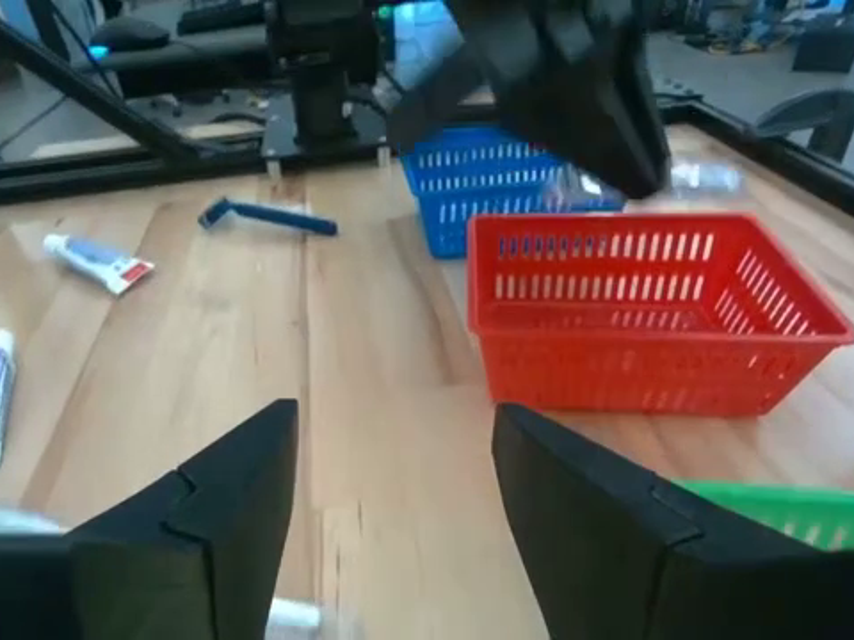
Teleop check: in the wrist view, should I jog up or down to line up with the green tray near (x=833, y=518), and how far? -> 2 inches down
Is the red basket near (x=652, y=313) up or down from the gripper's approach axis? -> down
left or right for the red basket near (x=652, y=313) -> right
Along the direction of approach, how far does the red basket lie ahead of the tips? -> 9 inches
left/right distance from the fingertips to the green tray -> 5 inches to the right
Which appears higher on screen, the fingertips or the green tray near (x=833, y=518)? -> the fingertips
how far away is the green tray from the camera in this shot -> 7 inches
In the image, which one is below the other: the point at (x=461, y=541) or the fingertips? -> the point at (x=461, y=541)
